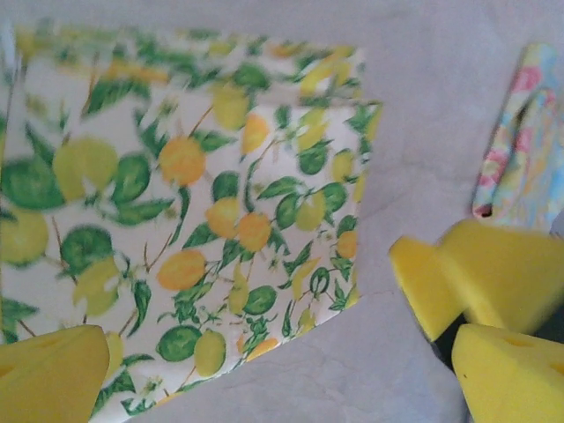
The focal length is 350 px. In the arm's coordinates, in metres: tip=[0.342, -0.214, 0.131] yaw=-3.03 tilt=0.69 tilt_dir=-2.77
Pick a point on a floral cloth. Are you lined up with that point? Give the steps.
Floral cloth: pixel (182, 182)
Spot straight below the gripper: (159, 248)
Error right in the picture ≈ 0.014 m
Error up in the picture ≈ 0.029 m
Picture right, in the arm's axes = (cos(yaw), sin(yaw)) = (cos(-3.03), sin(-3.03)) = (-0.994, -0.111)
Picture up, in the arm's axes = (-sin(yaw), cos(yaw)) = (0.111, -0.994)
Move = error right * picture right + error up * picture up = 0.014 * (-0.994, -0.111) + 0.029 * (0.111, -0.994) = (-0.011, -0.030) m
New position = tip + move = (0.342, -0.214) + (-0.011, -0.030) = (0.331, -0.244) m
Distance to move = sqrt((-0.011)^2 + (-0.030)^2) = 0.032 m
Lined up (within 0.02 m)? 0.032 >= 0.02, so no
